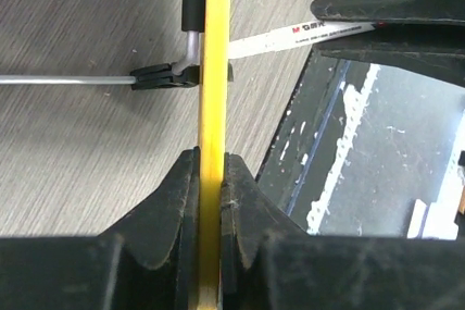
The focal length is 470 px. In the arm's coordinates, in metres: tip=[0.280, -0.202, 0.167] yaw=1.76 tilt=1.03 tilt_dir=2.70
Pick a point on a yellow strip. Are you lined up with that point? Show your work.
Yellow strip: pixel (213, 91)
Going straight down, the gripper lands at: (12, 116)
Error right in the image ≈ -0.021 m (as if seen from straight overhead; perspective puts the point's pixel right of the landing spot)
Error up in the image ≈ 0.024 m
Image right, in the arm's axes = (cos(yaw), sin(yaw)) = (cos(1.76), sin(1.76)) = (-0.188, 0.982)
Image up, in the arm's axes = (-sin(yaw), cos(yaw)) = (-0.982, -0.188)
Move = error right × image right + error up × image up = -0.021 × (-0.188, 0.982) + 0.024 × (-0.982, -0.188) = (-0.020, -0.025) m
New position = tip + move = (0.280, -0.202) + (-0.020, -0.025) = (0.260, -0.227) m
Length of the move = √((-0.020)² + (-0.025)²) = 0.032 m
Lined up (within 0.02 m)? 0.032 ≥ 0.02, so no
